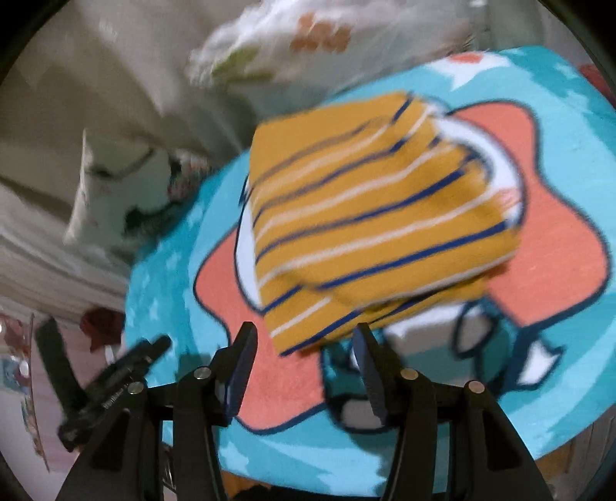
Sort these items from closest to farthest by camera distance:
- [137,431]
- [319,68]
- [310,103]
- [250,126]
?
1. [137,431]
2. [319,68]
3. [310,103]
4. [250,126]

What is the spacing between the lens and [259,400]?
0.18m

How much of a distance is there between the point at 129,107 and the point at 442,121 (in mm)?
472

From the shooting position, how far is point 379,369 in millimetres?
77

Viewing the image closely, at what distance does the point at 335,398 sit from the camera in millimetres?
151

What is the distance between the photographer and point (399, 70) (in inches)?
9.55

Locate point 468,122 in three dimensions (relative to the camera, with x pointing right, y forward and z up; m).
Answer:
(0.154, 0.153, 0.129)

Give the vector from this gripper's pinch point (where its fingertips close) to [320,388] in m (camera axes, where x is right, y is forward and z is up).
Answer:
(0.011, 0.031, -0.060)

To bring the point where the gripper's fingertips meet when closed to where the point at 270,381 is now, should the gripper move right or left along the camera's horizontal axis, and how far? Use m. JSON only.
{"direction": "left", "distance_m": 0.030}

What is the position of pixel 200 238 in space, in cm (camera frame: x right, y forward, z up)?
(-15.9, 33.7, 3.3)

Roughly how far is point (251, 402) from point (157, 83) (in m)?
0.47

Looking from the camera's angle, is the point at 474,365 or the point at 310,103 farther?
the point at 310,103

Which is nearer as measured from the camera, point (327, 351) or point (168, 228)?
point (327, 351)

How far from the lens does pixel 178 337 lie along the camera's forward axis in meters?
0.29

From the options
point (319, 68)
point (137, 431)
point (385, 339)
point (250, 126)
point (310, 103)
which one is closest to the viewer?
point (137, 431)

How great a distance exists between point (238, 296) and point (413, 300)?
0.17 metres

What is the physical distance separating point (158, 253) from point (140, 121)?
0.27 metres

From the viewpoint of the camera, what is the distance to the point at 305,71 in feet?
0.84

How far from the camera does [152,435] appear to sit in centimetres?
4.7

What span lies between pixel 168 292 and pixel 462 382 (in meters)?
0.41

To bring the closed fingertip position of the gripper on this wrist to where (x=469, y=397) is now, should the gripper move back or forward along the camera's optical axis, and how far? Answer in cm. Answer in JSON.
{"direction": "back", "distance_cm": 7.5}

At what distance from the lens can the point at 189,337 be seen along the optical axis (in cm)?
27.3

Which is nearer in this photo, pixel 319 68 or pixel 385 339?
pixel 385 339

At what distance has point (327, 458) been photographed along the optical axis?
0.13 metres

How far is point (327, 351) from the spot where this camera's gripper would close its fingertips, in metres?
0.05

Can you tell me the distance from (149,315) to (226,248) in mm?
249

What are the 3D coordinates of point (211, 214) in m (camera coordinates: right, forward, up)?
(-0.143, 0.343, 0.071)
